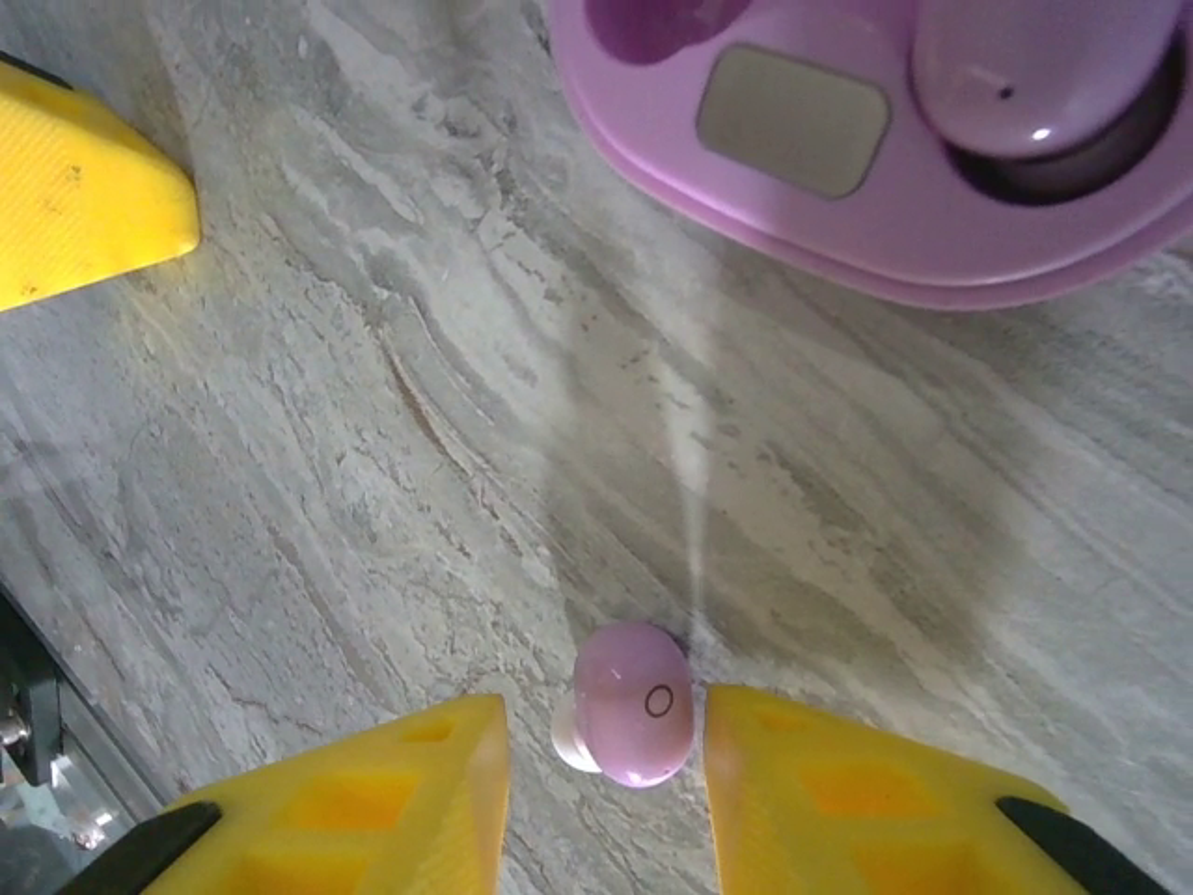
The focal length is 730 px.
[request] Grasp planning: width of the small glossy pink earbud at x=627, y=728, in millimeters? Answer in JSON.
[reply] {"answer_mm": 16}
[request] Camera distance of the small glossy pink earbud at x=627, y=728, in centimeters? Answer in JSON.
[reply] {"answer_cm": 9.1}
